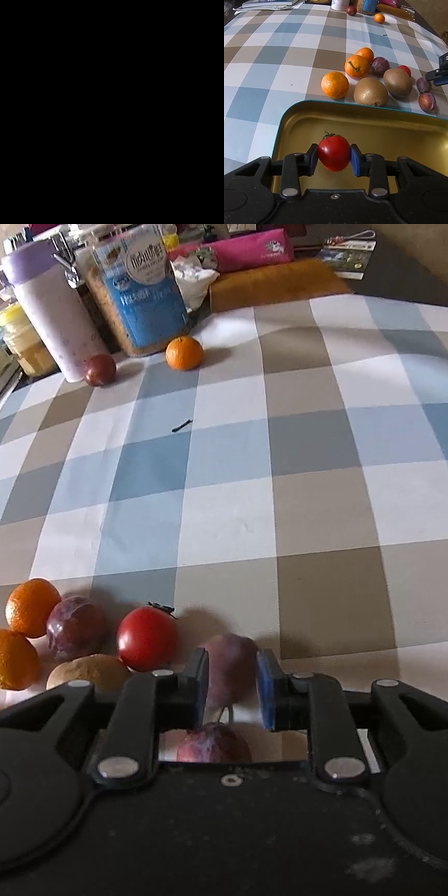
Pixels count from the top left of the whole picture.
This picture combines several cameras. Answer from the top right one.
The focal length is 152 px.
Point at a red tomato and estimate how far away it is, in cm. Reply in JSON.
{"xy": [333, 155], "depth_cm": 13.3}
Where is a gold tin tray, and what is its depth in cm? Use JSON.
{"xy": [395, 126], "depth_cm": 22.9}
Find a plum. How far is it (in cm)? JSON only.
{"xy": [423, 84], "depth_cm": 26.4}
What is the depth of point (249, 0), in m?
0.453
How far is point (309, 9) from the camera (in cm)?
43.9
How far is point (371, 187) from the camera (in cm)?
6.3
